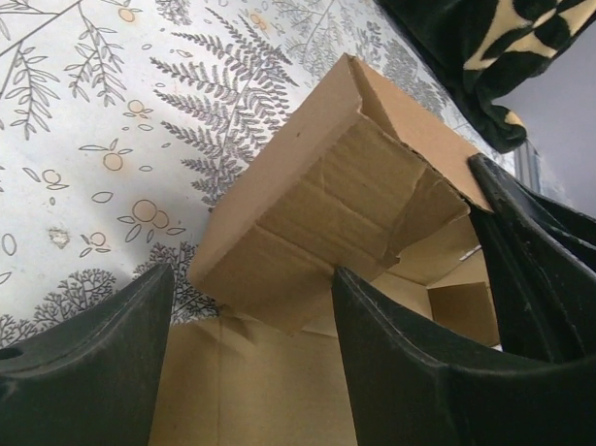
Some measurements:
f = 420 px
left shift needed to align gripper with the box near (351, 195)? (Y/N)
N
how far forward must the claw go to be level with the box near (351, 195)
1.1 cm forward.
